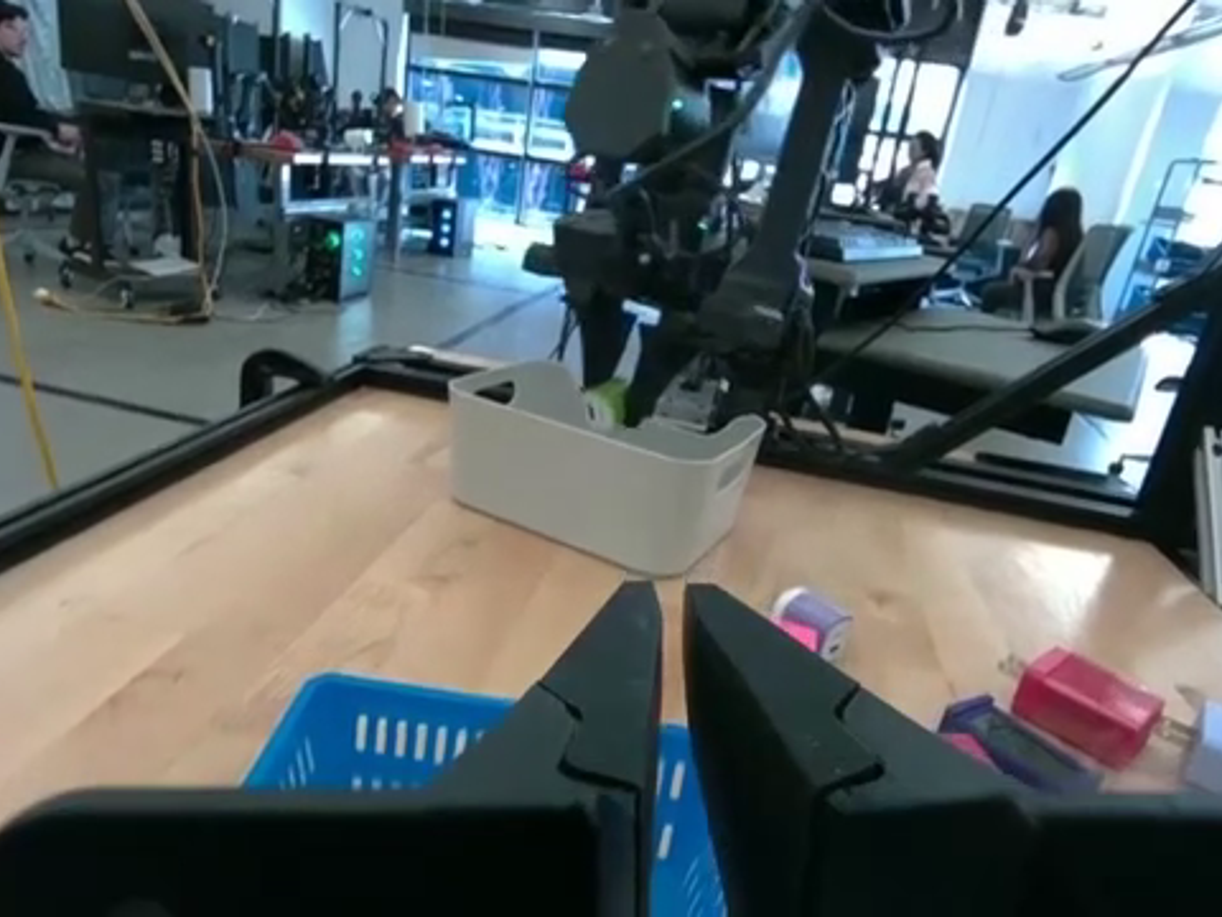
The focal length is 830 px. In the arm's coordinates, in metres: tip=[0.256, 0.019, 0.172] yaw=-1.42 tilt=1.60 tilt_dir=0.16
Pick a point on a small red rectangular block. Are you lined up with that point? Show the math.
Small red rectangular block: pixel (1098, 711)
Where the gripper would land if lowered vertically: below the image
Offset right in the image ≈ 0.260 m
Offset up in the image ≈ 0.246 m
Image right, in the arm's axes = (cos(yaw), sin(yaw)) = (cos(-1.42), sin(-1.42)) = (0.150, -0.989)
Image up, in the arm's axes = (-sin(yaw), cos(yaw)) = (0.989, 0.150)
Move = offset right * image right + offset up * image up = 0.260 * (0.150, -0.989) + 0.246 * (0.989, 0.150) = (0.282, -0.220) m
Goal = tip + move = (0.256, 0.019) + (0.282, -0.220) = (0.538, -0.201) m
Length of the move = sqrt(0.282^2 + (-0.220)^2) = 0.358 m
Lined up (within 0.02 m)? 0.358 >= 0.02, so no
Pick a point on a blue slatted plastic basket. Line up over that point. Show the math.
Blue slatted plastic basket: pixel (372, 734)
Where the gripper would land if lowered vertically: below the image
Offset right in the image ≈ -0.070 m
Offset up in the image ≈ 0.146 m
Image right, in the arm's axes = (cos(yaw), sin(yaw)) = (cos(-1.42), sin(-1.42)) = (0.150, -0.989)
Image up, in the arm's axes = (-sin(yaw), cos(yaw)) = (0.989, 0.150)
Move = offset right * image right + offset up * image up = -0.070 * (0.150, -0.989) + 0.146 * (0.989, 0.150) = (0.134, 0.091) m
Goal = tip + move = (0.256, 0.019) + (0.134, 0.091) = (0.390, 0.110) m
Length of the move = sqrt(0.134^2 + 0.091^2) = 0.162 m
Lined up before the move (within 0.02 m)? 0.162 >= 0.02, so no
